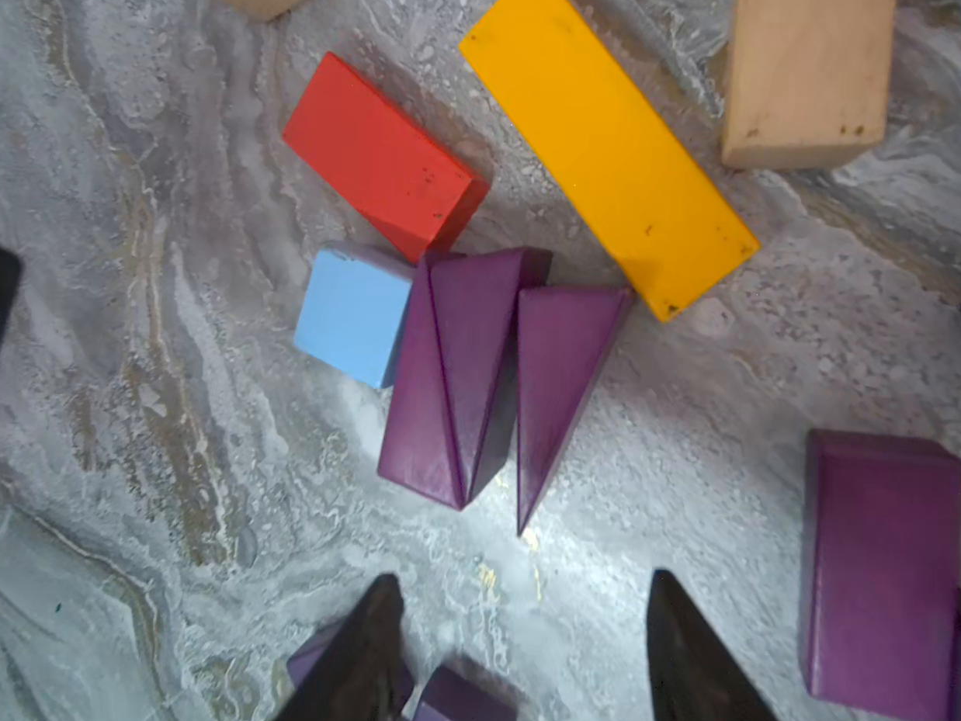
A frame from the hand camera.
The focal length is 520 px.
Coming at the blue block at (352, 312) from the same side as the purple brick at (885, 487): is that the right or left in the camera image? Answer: Right.
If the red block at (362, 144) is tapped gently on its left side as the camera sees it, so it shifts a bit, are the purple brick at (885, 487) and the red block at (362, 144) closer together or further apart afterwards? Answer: Closer together.
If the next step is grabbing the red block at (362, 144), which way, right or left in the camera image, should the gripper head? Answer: Left.
